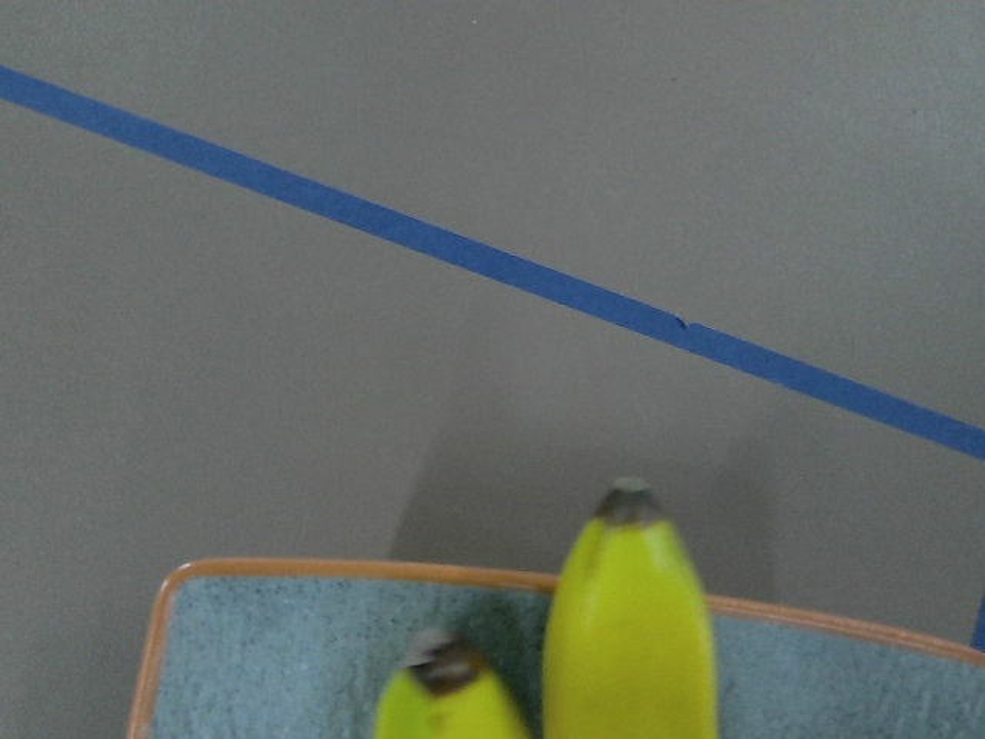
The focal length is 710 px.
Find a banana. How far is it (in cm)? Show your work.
Pixel: (627, 639)
Endpoints: (551, 608), (707, 608)
Size in pixels = 707 - 551 = 156 px
Actual size ~ 3.7 cm
Distance from the camera = focal length * actual size / size in pixels = 710 * 3.7 / 156 = 16.8 cm
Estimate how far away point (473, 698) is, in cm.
15.8
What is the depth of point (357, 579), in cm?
17.6
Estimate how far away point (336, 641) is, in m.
0.17
